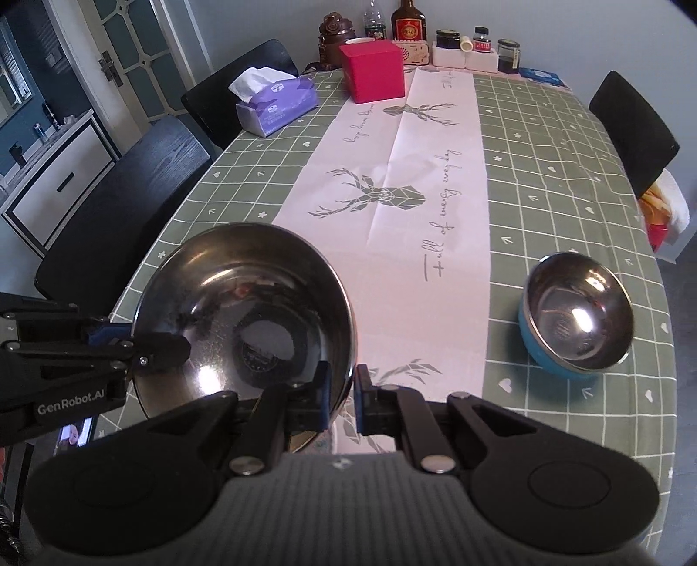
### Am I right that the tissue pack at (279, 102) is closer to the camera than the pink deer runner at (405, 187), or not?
No

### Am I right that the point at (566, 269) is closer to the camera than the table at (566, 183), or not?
Yes

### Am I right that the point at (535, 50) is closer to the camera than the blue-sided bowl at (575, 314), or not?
No

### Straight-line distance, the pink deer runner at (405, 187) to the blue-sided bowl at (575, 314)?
It comes to 29.8 cm.

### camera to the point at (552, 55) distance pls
About 63.3 cm.

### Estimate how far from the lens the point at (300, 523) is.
The point at (300, 523) sits about 4.2 cm away.

